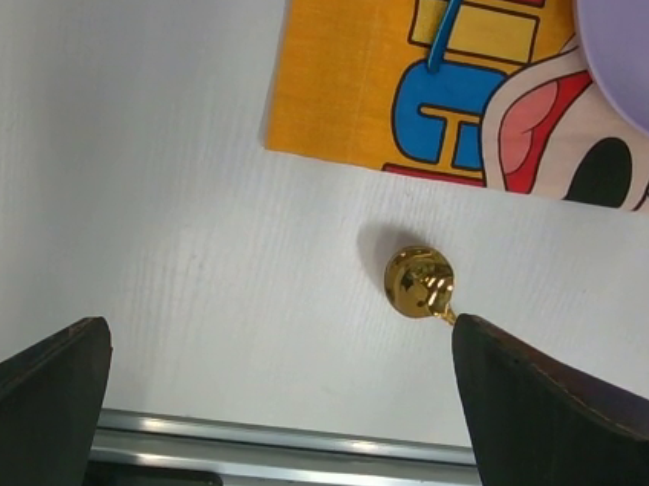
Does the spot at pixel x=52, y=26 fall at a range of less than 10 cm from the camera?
No
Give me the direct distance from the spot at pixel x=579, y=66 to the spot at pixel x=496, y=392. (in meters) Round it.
Approximately 0.29 m
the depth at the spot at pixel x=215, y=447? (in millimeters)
Approximately 382 mm
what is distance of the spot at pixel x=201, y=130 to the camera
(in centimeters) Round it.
Approximately 32 cm
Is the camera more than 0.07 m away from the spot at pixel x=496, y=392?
Yes
